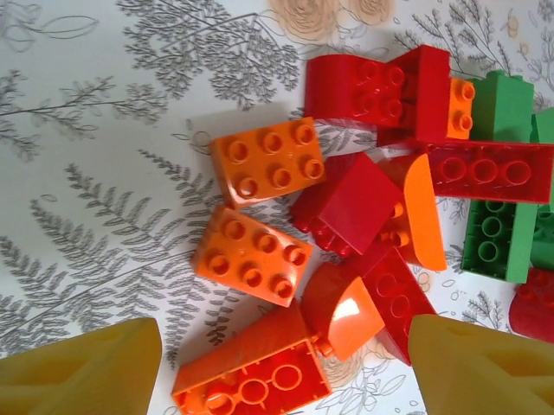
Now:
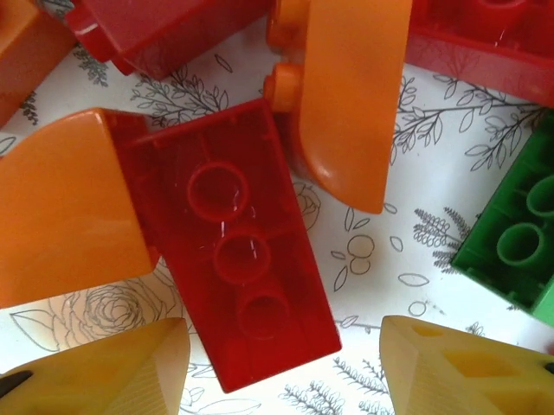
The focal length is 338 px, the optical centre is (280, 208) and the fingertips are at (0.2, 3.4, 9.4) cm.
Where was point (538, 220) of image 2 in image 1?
[491, 238]
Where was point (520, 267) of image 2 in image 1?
[492, 262]
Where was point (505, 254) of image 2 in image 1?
[484, 257]
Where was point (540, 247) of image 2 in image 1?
[497, 251]
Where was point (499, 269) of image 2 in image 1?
[483, 264]
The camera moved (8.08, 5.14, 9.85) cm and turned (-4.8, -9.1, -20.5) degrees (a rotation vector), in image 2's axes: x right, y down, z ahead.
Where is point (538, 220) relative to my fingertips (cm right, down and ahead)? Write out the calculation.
Same point in image 1: (491, 238)
Lens distortion: small
Corrected for the turn = (491, 238) rotated by (4.8, 9.1, 20.5) degrees = (547, 302)
Shift in y = 302 - 220 = 82 px
Pixels from centre = 302 - 208 = 94 px
Depth = (focal length * move down - pixels from centre * move ahead) / shift = (338 * 5.14 - 94 * 9.85) / 82 = (1737.32 - 925.9) / 82 = 811.42 / 82 = 9.9 cm
Right of the camera = (x - centre x) * depth / focal length = (538 - 280) * 9.9 / 338 = 7.6 cm
Down from the camera = (y - centre y) * depth / focal length = (220 - 208) * 9.9 / 338 = 0.4 cm
Offset = (right, down, depth) - fingertips = (7.6, 0.4, 9.9) - (0.2, 3.4, 9.4) = (7.4, -3.0, 0.5) cm
Would the fingertips close on that exact spot? no
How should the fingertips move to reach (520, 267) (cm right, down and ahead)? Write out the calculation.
Same point in image 1: (492, 262)
Lens distortion: too large to triangulate
Depth ~ 9.4 cm
Right of the camera = (x - centre x) * depth / focal length = (520 - 280) * 9.4 / 338 = 6.7 cm
Down from the camera = (y - centre y) * depth / focal length = (267 - 208) * 9.4 / 338 = 1.6 cm
Offset = (right, down, depth) - fingertips = (6.7, 1.6, 9.4) - (0.2, 3.4, 9.4) = (6.5, -1.8, 0.0) cm
Would the fingertips close on that exact spot? no
